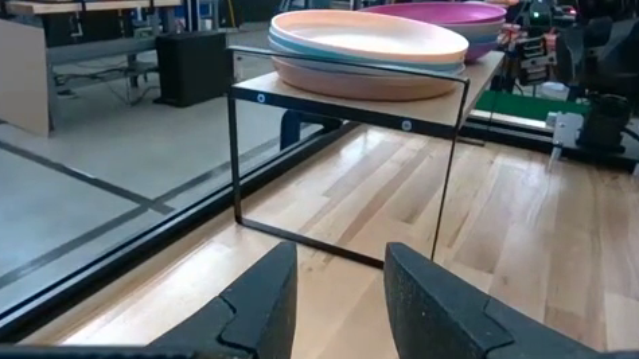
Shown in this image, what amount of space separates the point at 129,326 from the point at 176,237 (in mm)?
115

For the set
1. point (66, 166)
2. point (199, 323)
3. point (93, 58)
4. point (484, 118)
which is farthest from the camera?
point (93, 58)

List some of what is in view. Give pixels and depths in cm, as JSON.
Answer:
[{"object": "shelf", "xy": [482, 69], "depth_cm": 51.7}]

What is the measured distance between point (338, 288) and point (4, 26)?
353.1 cm

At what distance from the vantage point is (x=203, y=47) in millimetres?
3631

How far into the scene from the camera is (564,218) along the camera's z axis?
0.504 metres

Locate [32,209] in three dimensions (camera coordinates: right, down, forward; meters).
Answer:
(-1.409, 0.146, 2.085)

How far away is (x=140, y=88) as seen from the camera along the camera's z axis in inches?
160.61

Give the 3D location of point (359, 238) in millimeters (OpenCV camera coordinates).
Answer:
(41, 60, 443)

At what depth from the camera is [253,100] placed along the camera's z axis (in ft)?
1.268

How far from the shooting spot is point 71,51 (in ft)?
10.575

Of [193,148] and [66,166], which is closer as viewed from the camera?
[66,166]

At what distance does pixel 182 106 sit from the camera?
3693mm

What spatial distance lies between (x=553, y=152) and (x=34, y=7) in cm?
321.2

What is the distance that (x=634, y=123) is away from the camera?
0.660 meters

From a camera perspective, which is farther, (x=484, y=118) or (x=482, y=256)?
(x=484, y=118)

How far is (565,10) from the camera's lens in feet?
1.759

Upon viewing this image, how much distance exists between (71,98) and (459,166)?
3953 mm
